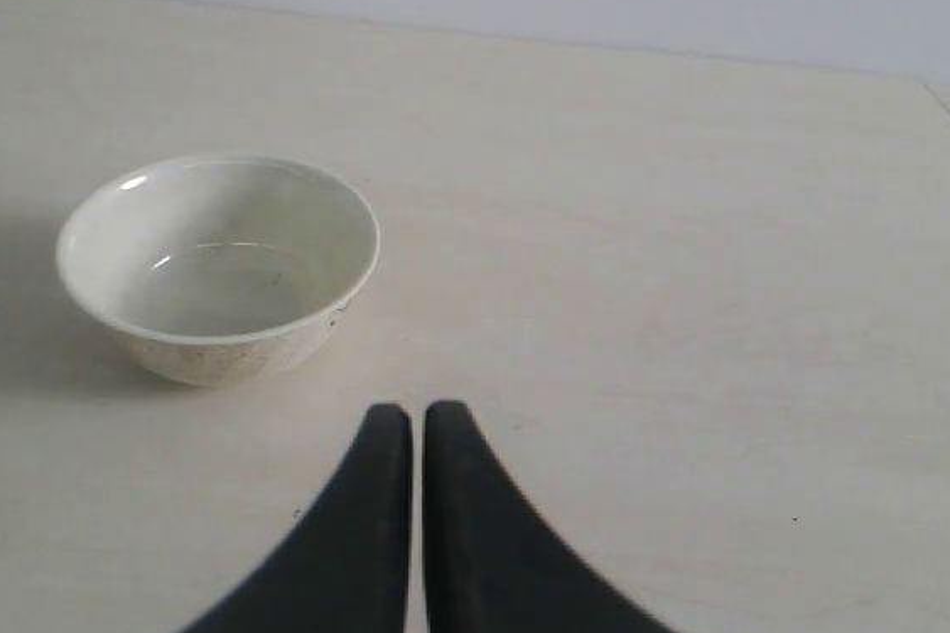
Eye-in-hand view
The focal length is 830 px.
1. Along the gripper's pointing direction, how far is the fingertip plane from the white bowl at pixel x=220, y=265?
10.6 inches.
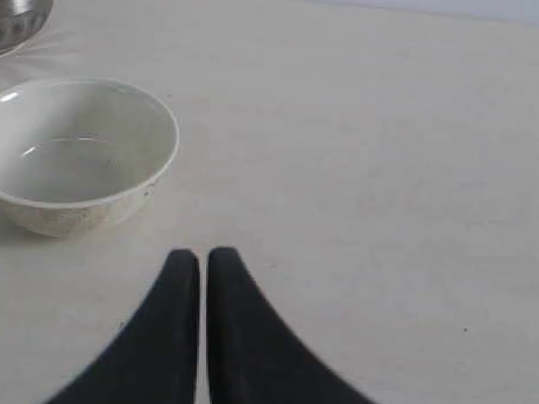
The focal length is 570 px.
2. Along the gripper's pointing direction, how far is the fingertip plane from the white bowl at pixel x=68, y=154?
10.6 inches.
